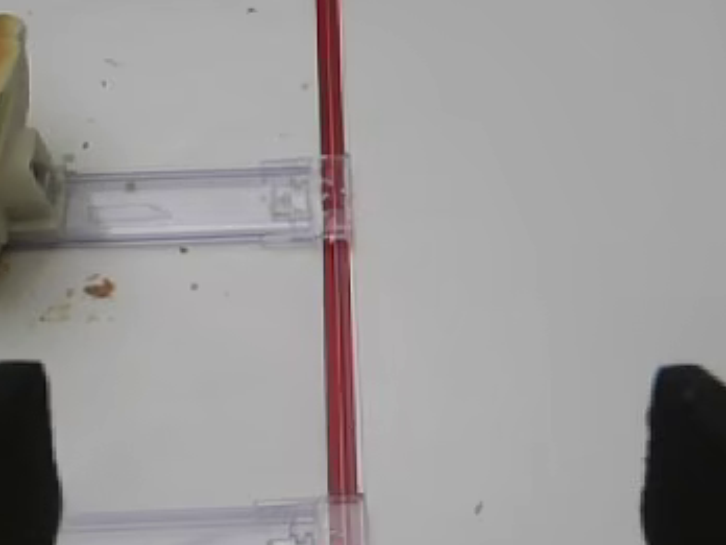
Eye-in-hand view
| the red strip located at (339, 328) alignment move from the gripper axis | 0.3 centimeters to the left, then 12.3 centimeters down |
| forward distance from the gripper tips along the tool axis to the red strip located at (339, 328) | 22.9 centimeters |
